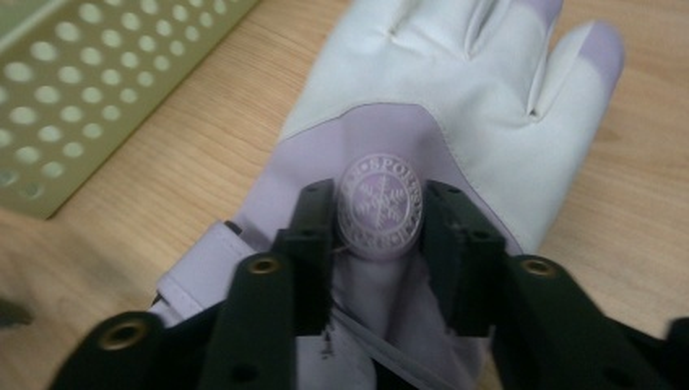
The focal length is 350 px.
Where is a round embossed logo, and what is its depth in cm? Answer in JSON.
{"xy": [379, 200], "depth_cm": 9.2}
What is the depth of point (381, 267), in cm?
9.4
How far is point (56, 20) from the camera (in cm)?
16.7
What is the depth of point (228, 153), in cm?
21.4
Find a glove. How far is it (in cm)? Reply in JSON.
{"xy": [441, 101], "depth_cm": 11.1}
